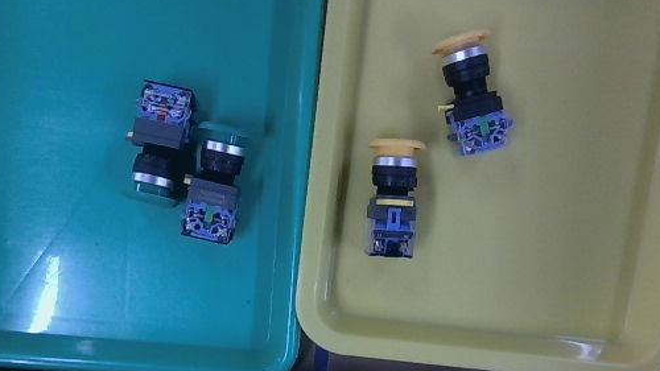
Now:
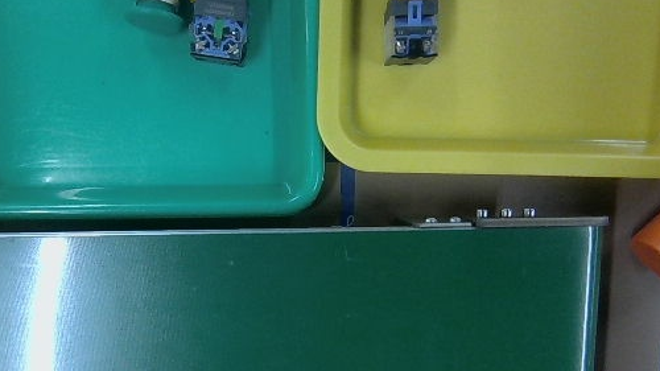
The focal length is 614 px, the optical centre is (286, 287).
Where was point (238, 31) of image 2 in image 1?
[227, 217]
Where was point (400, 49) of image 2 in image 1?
[378, 248]
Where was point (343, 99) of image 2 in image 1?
[322, 285]
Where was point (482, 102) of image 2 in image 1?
[454, 292]
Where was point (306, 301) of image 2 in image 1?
out of view
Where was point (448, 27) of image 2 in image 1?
[426, 221]
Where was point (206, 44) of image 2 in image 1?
[196, 225]
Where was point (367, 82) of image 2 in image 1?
[347, 265]
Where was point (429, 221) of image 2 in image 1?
out of view
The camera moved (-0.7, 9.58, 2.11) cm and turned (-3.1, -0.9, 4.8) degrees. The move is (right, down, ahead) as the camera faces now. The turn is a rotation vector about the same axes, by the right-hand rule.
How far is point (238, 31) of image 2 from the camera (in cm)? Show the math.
Match in image 1: (227, 217)
Lens distortion: small
Without the rotation = (227, 217) rotated by (3.1, 0.9, -4.8) degrees = (229, 188)
Shift in y = 188 − 31 = 157 px
Pixels from centre = 188 − 287 = -99 px
Depth = (focal length × move down − pixels from centre × move ahead) ÷ shift = (614 × 9.58 − (-99) × 2.11) ÷ 157 = (5882.12 − (-208.89)) ÷ 157 = 6091.01 ÷ 157 = 38.8 cm
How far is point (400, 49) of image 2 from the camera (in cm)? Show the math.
Match in image 1: (378, 248)
Lens distortion: small
Without the rotation = (378, 248) rotated by (3.1, 0.9, -4.8) degrees = (383, 206)
Shift in y = 206 − 49 = 157 px
Pixels from centre = 206 − 287 = -81 px
Depth = (focal length × move down − pixels from centre × move ahead) ÷ shift = (614 × 9.58 − (-81) × 2.11) ÷ 157 = (5882.12 − (-170.91)) ÷ 157 = 6053.03 ÷ 157 = 38.6 cm
